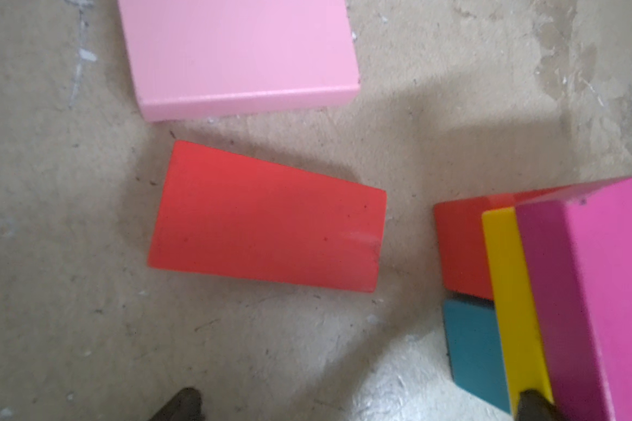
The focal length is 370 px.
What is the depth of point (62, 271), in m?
0.090
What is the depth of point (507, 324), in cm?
10.2
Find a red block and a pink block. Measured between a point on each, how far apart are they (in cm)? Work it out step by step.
Red block: at (254, 219), depth ≈ 9.6 cm
Pink block: at (228, 48), depth ≈ 9.7 cm
Difference in the image plane ≈ 4.3 cm
Depth difference = 9.7 − 9.6 = 0.1 cm
Total distance = √(difference in the image plane² + depth difference²) = √(4.3² + 0.1²) = 4.3 cm
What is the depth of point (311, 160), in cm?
11.9
